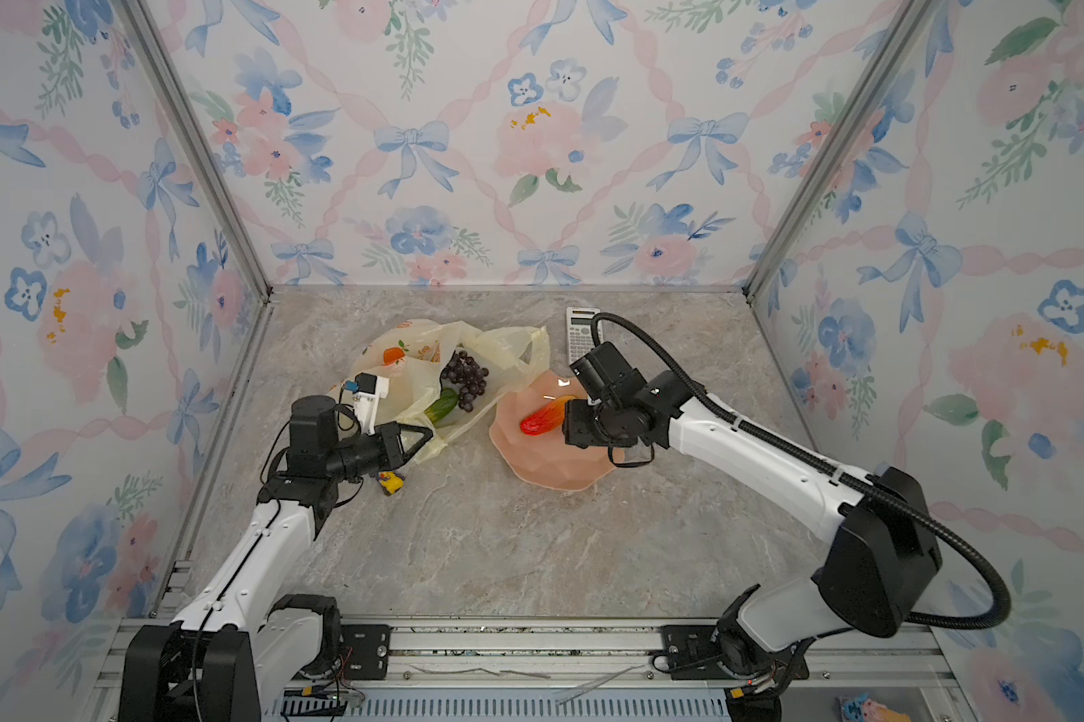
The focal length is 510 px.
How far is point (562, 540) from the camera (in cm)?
86.8
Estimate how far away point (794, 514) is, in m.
0.491
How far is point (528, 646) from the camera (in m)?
0.771
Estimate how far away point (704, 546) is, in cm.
86.4
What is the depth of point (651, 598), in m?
0.809
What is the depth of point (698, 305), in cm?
123.1
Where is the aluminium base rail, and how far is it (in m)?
(448, 672), 0.742 m
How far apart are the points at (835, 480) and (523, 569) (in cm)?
51.2
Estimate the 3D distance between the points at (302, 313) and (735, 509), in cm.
99.0
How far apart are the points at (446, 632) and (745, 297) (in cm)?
102.3
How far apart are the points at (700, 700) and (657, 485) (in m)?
0.323
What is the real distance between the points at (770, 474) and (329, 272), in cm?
103.9
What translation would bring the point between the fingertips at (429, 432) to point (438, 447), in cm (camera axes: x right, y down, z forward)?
1.6, 2.0, -2.1
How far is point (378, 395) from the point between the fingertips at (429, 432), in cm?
10.8
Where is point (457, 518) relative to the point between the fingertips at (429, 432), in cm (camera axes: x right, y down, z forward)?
4.0, 16.2, 7.6
